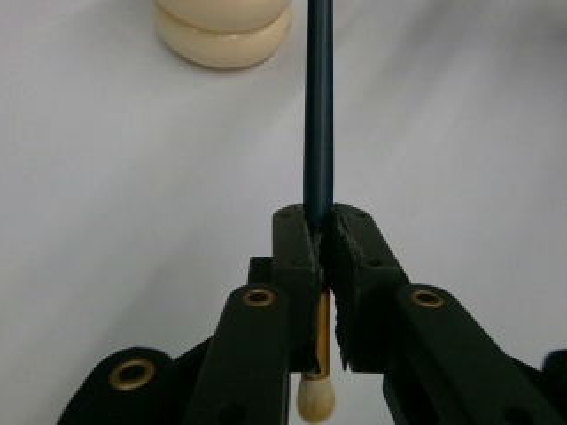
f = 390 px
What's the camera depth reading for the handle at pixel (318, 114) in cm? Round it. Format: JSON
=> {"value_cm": 9}
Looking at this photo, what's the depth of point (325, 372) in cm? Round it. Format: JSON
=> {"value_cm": 10}
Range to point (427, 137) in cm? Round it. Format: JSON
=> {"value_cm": 29}
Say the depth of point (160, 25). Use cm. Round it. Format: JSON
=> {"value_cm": 27}
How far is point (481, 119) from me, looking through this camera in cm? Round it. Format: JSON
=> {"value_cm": 30}
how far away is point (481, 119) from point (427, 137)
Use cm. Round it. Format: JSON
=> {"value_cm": 5}
